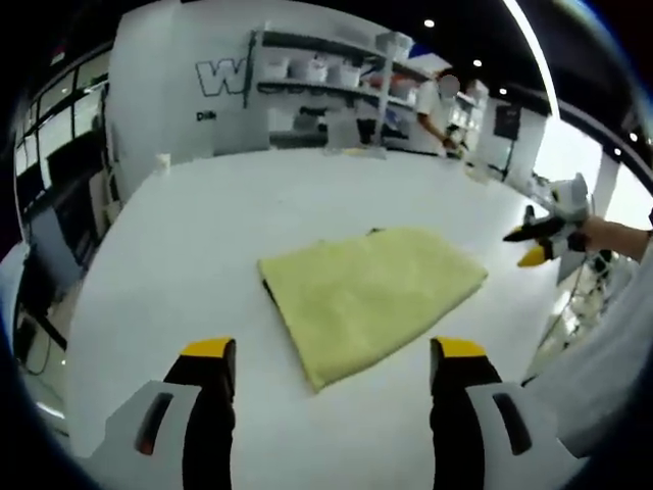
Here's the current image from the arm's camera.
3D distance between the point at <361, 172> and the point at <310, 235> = 49.5 cm
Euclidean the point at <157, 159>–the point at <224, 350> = 91.8 cm
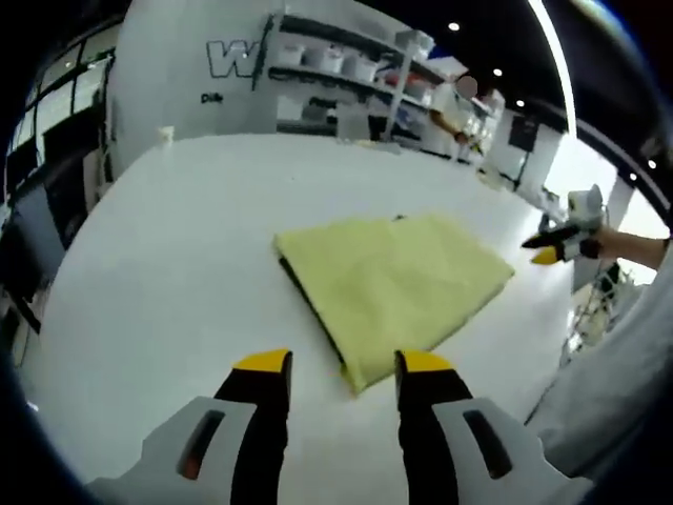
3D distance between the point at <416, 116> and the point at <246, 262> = 369.8 cm
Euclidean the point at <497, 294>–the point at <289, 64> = 217.7 cm
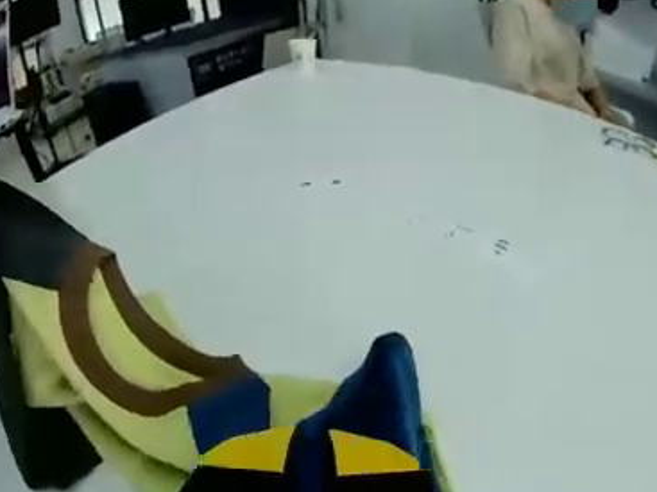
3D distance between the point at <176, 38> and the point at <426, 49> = 170.5 cm
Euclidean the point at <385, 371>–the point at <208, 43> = 227.7 cm
